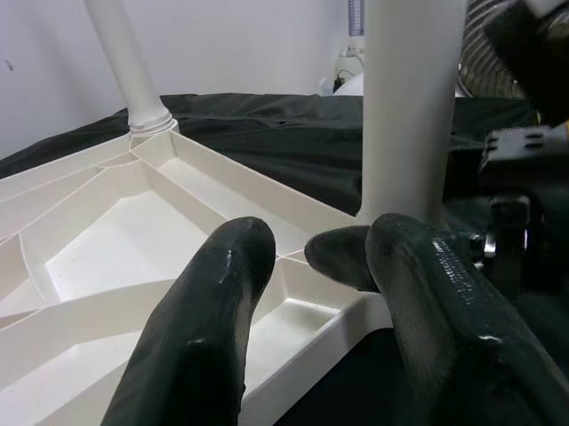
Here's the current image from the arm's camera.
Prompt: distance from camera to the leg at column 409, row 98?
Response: roughly 5.1in

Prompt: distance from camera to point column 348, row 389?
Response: roughly 6.1in

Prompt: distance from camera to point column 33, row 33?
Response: roughly 20.3in

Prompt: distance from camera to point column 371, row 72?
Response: roughly 5.2in

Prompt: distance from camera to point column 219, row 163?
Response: roughly 12.6in

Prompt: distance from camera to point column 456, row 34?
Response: roughly 4.8in

